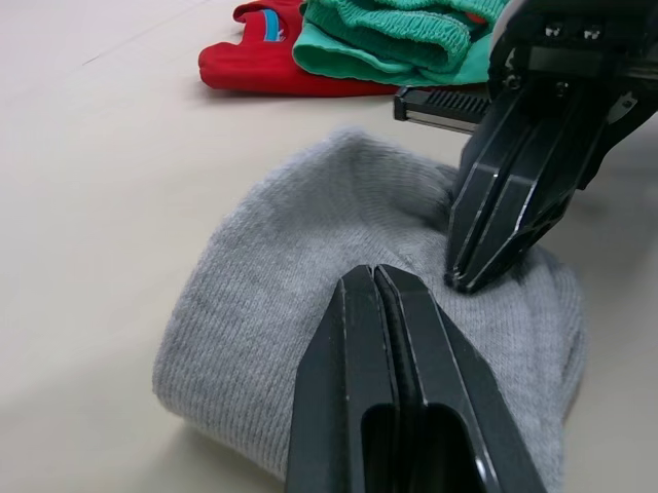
> When you look at this photo, can you tell me which of the two, pixel (251, 70) or pixel (516, 296), is positioned farther away from the camera that took it?
Pixel (251, 70).
> Of pixel (548, 430) and pixel (545, 265), which sits deeper in the scene?
Pixel (545, 265).
> Depth of pixel (581, 371) from the viewer?
Around 103 millimetres.
> If I'm looking through this camera, how far away is pixel (177, 358)?
Around 81 millimetres.
> Can you tell how far pixel (314, 69) is from the camera?
Around 238 millimetres.
> Compute the norm of the vector from pixel (545, 265) to pixel (251, 70).
Around 206 millimetres.
> What is the true 3D distance from pixel (548, 430) to pixel (314, 69)?
Around 218 millimetres.
